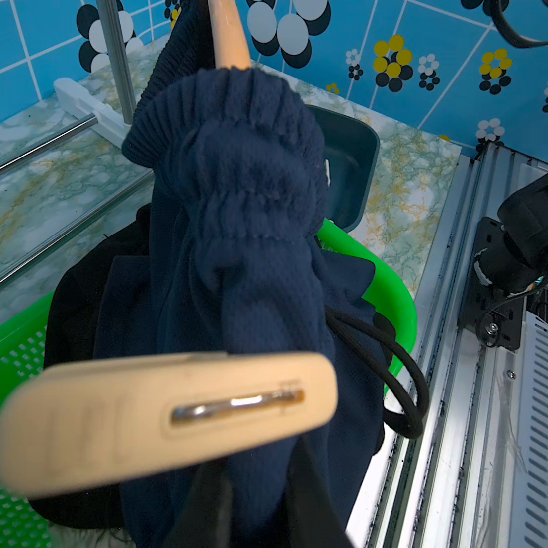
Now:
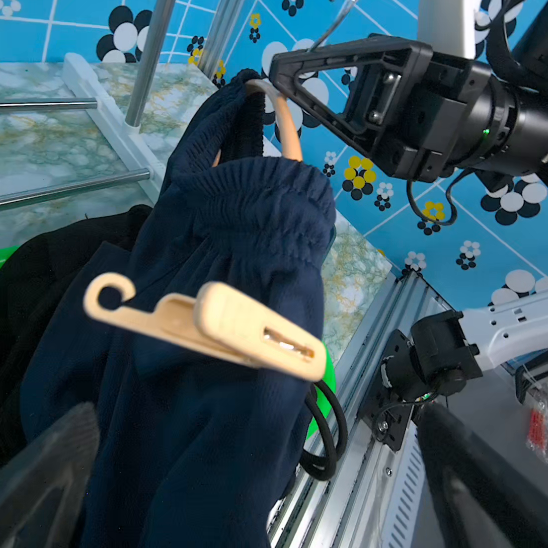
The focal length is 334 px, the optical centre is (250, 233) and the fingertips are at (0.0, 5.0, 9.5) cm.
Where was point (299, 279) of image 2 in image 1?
[252, 276]
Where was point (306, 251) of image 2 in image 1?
[259, 219]
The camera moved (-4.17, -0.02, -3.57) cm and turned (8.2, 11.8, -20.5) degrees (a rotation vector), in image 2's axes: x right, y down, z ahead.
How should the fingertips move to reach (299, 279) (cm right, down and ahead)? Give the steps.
In image 1: (252, 276)
Lens distortion: small
Without the rotation = (252, 276) rotated by (-8.2, -11.8, 20.5) degrees = (158, 312)
Parallax in x = 158 − 299 = -141 px
Pixels from centre = 158 − 250 = -92 px
Depth = (focal length × move right − pixels from centre × move ahead) ÷ parallax = (334 × (-4.17) − (-92) × (-3.57)) ÷ (-141) = (-1392.78 − 328.44) ÷ (-141) = -1721.22 ÷ (-141) = 12.2 cm
Right of the camera = (x − centre x) × depth ÷ focal length = (299 − 250) × 12.2 ÷ 334 = 1.8 cm
Down from the camera = (y − centre y) × depth ÷ focal length = (279 − 233) × 12.2 ÷ 334 = 1.7 cm
Offset = (right, down, depth) − fingertips = (1.8, 1.7, 12.2) − (0.0, 5.0, 9.5) = (1.8, -3.3, 2.7) cm
Would closing now pinch that exact spot? no
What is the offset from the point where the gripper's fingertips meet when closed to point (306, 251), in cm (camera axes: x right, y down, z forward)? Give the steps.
In image 1: (259, 219)
Lens distortion: small
Without the rotation = (259, 219) rotated by (-8.2, -11.8, 20.5) degrees = (187, 258)
Parallax in x = 187 − 306 = -119 px
Pixels from centre = 187 − 250 = -63 px
Depth = (focal length × move right − pixels from centre × move ahead) ÷ parallax = (334 × (-4.17) − (-63) × (-3.57)) ÷ (-119) = (-1392.78 − 224.91) ÷ (-119) = -1617.69 ÷ (-119) = 13.6 cm
Right of the camera = (x − centre x) × depth ÷ focal length = (306 − 250) × 13.6 ÷ 334 = 2.3 cm
Down from the camera = (y − centre y) × depth ÷ focal length = (251 − 233) × 13.6 ÷ 334 = 0.7 cm
Offset = (right, down, depth) − fingertips = (2.3, 0.7, 13.6) − (0.0, 5.0, 9.5) = (2.3, -4.3, 4.1) cm
Would closing now pinch that exact spot? no
